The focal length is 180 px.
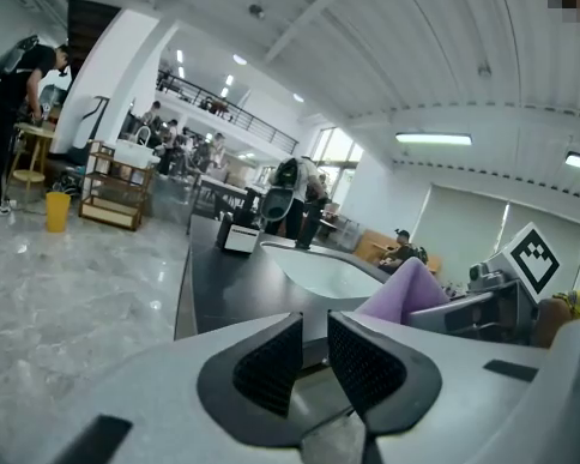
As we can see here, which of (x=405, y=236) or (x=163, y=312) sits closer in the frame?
(x=163, y=312)

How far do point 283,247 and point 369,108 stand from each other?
322.3 centimetres

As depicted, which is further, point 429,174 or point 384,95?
point 429,174

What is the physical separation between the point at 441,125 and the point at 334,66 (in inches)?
71.37

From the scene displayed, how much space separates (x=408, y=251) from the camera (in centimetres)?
248.1

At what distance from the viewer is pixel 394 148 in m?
3.442

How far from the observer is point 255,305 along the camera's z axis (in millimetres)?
231

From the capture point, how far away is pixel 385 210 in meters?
4.256

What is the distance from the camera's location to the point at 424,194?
136.14 inches

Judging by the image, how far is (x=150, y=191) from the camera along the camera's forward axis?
7.491ft

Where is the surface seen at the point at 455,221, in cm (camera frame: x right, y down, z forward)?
(345.5, -19.7, 290.2)

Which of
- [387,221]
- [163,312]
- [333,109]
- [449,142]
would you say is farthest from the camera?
[387,221]

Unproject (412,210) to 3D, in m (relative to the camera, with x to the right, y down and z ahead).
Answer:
(2.865, -0.493, 3.672)

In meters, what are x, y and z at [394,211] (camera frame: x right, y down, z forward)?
(2.589, -0.496, 4.039)

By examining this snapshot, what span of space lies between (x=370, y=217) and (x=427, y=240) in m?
1.590

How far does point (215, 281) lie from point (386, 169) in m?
4.989

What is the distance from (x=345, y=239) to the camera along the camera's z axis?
467.9cm

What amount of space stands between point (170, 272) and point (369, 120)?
3.566 meters

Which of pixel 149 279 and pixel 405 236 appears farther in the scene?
pixel 405 236

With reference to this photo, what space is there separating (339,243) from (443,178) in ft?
9.949

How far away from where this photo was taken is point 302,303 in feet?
0.906

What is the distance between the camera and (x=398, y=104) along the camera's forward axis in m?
2.077

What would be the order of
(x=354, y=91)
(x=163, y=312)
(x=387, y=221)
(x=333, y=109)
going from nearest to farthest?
(x=163, y=312) < (x=354, y=91) < (x=333, y=109) < (x=387, y=221)
